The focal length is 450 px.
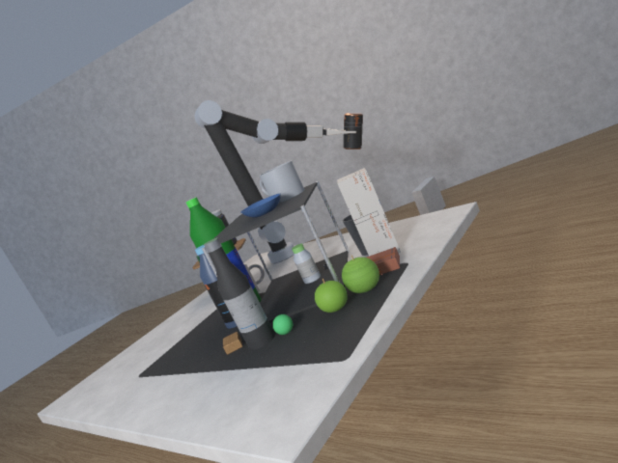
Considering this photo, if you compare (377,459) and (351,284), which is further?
(377,459)

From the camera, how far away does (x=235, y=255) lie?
1.131m

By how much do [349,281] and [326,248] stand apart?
0.479 meters

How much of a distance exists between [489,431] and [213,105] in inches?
50.49

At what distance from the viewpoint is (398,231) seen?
122.8 centimetres

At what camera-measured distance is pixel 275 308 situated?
3.455 feet

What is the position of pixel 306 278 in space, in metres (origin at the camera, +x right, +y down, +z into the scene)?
(-0.006, 0.116, 1.116)

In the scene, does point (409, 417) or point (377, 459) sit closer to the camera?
point (377, 459)

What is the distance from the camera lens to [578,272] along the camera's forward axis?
1934 mm

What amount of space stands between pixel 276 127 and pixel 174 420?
981 millimetres

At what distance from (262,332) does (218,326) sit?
0.892 feet

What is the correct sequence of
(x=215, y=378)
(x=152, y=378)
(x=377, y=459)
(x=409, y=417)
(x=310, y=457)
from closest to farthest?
(x=310, y=457), (x=215, y=378), (x=152, y=378), (x=377, y=459), (x=409, y=417)

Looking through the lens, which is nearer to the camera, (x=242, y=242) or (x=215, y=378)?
(x=215, y=378)

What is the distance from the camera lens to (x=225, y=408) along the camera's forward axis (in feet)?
2.401

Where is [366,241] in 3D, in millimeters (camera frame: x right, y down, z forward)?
(136, 24, 1061)

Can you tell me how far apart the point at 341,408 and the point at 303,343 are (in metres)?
0.211

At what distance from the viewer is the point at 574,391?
4.427 feet

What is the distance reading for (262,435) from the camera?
2.031 feet

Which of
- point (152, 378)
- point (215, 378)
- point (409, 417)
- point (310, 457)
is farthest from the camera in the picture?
point (409, 417)

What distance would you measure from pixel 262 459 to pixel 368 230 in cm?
59.6

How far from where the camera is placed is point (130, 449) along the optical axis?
2.182 meters

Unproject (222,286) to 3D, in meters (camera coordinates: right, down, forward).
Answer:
(-0.167, 0.108, 0.871)

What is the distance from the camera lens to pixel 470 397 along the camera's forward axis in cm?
151.0
